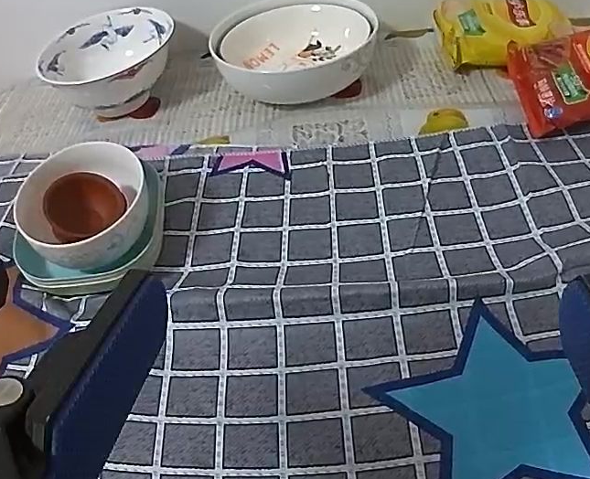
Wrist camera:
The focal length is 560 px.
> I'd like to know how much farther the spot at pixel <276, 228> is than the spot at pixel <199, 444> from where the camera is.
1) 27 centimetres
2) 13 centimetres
2
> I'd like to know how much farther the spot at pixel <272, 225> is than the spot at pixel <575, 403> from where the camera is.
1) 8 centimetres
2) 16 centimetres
2
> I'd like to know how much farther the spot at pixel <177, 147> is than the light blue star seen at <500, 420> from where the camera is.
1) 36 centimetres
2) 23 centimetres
2
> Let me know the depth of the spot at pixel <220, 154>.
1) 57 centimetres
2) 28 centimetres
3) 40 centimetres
1
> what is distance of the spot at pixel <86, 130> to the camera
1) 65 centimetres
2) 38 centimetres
1
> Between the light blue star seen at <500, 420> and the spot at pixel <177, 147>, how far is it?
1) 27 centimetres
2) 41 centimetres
2
